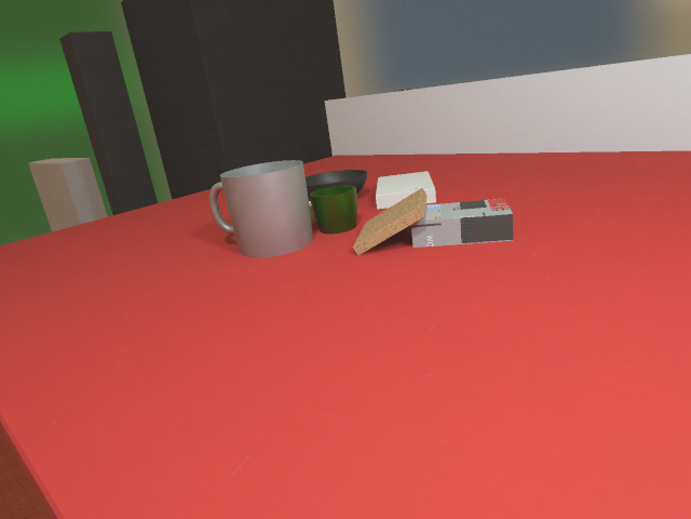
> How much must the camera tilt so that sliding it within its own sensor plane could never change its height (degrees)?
Around 71 degrees.
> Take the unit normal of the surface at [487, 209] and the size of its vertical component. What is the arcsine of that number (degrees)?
Around 90 degrees.
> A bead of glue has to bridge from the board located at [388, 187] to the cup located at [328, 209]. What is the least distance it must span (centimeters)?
Around 6.1 cm.
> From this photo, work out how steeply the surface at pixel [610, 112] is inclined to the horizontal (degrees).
Around 90 degrees.
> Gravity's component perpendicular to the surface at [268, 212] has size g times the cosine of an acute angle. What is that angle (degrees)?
Around 88 degrees.
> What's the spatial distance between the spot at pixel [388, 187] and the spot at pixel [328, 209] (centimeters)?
Around 15.9 cm.
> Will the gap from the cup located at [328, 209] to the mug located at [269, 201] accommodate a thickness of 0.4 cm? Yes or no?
Yes.
